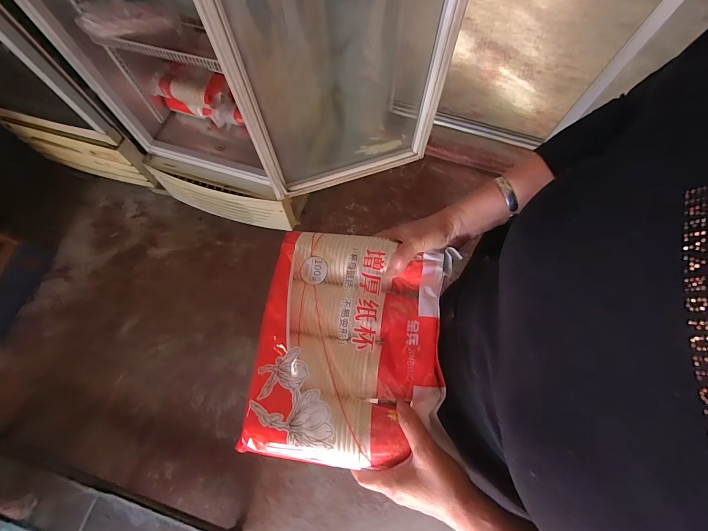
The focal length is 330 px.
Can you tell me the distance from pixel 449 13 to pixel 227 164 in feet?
2.56

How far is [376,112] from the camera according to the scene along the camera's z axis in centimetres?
147.1

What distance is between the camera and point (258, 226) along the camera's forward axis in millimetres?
1366

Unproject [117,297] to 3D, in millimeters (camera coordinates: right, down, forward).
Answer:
(-931, 126, 1306)

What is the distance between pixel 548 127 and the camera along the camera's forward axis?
1513 millimetres

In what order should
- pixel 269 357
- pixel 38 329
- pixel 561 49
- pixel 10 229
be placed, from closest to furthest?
pixel 269 357 < pixel 38 329 < pixel 10 229 < pixel 561 49

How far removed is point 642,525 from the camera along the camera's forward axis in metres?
0.15

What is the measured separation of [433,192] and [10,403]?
6.365 feet

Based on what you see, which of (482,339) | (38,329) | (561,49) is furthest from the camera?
(561,49)

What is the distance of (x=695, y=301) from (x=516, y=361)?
0.10 metres

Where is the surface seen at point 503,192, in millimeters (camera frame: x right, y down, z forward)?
(180, -87, 399)

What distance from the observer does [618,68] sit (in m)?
0.97

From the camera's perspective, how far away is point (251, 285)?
1390 mm

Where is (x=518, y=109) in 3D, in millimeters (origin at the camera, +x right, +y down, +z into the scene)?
(790, -747, 1595)

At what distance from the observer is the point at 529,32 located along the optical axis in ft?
5.48

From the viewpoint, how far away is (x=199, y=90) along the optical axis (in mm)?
1070

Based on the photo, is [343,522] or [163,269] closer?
[343,522]

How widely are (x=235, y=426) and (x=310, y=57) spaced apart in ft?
4.22

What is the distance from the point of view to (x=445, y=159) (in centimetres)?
147.9

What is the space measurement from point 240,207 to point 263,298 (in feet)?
1.31

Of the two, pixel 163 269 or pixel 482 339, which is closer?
pixel 482 339

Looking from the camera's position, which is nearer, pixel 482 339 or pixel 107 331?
pixel 482 339

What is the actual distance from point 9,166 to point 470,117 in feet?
6.49
